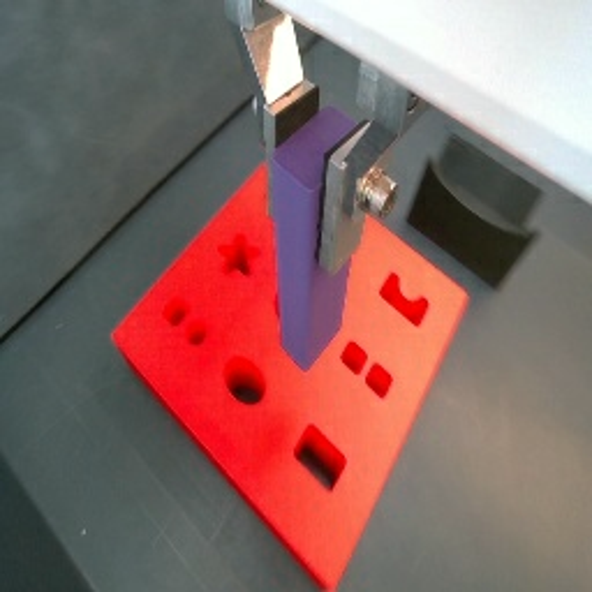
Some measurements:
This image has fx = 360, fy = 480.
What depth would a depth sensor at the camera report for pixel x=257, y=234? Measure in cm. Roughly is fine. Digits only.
35
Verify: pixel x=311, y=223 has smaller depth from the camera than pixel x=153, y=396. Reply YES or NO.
YES
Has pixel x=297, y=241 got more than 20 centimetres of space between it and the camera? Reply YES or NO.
NO
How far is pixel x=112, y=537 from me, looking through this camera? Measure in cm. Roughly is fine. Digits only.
29
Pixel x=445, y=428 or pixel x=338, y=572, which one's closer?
pixel x=338, y=572
